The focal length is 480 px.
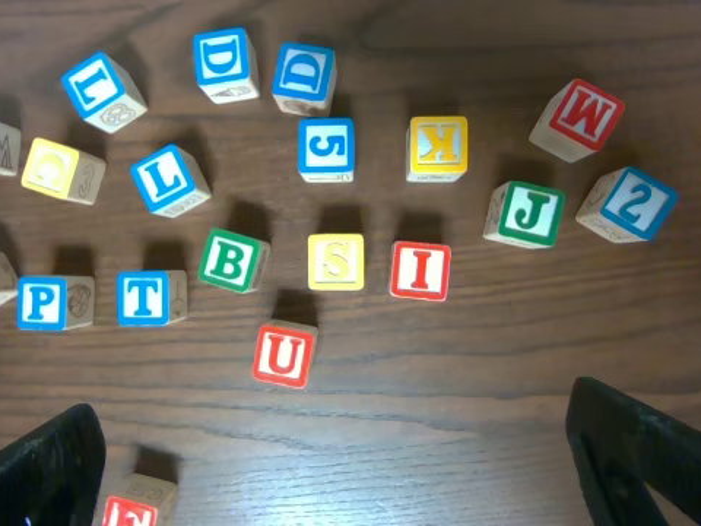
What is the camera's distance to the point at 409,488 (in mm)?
285

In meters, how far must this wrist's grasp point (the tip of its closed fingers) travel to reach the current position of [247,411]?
0.209

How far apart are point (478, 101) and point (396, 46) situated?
0.060 m

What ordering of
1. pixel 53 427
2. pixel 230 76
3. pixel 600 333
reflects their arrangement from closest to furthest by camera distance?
pixel 53 427 → pixel 230 76 → pixel 600 333

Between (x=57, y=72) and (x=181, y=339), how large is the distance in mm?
191

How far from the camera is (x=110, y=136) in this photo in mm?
291

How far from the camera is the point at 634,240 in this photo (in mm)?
263

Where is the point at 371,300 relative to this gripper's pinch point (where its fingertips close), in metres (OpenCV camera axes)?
(0.019, -0.012, 0.192)

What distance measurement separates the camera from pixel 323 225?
288 millimetres

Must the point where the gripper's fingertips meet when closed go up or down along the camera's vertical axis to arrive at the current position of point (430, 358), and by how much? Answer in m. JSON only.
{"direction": "down", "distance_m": 0.022}

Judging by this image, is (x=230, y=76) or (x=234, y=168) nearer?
(x=230, y=76)

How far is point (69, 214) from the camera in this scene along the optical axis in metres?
0.292

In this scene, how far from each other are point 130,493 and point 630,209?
0.316 meters

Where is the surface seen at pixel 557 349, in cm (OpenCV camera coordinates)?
(12.0, 5.1, 28.4)

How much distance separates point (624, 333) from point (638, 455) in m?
0.234

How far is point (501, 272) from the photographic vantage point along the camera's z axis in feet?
0.936

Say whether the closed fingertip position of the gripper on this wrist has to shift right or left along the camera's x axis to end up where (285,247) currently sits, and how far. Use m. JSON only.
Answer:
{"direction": "left", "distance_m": 0.034}

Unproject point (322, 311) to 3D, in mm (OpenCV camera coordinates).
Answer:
(-18, 30, 287)

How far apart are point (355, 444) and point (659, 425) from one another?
0.760ft

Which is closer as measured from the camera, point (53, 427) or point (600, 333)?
point (53, 427)

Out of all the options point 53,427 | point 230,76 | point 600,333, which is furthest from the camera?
point 600,333

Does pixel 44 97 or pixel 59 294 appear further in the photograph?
pixel 44 97

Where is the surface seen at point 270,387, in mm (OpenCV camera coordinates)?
(-49, 76, 288)

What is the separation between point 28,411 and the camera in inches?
11.47

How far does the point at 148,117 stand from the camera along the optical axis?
0.955 feet

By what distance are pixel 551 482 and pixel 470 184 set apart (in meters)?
0.181

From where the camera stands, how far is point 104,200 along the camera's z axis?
0.955 ft
